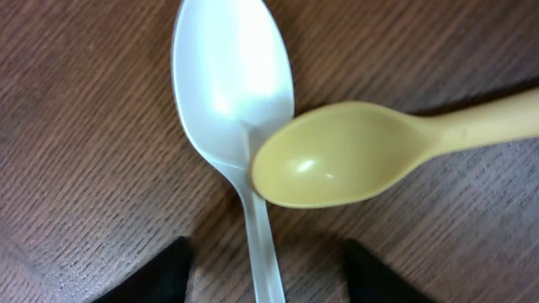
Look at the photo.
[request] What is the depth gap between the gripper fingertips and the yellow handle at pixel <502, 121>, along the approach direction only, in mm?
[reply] 14 mm
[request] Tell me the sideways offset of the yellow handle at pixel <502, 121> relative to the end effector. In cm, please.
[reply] 7.8 cm to the right
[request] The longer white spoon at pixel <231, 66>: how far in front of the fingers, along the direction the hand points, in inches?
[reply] 0.9 in
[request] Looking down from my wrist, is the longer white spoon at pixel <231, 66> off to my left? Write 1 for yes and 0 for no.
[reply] 1
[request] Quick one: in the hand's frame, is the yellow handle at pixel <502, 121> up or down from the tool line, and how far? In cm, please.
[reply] 4.3 cm up
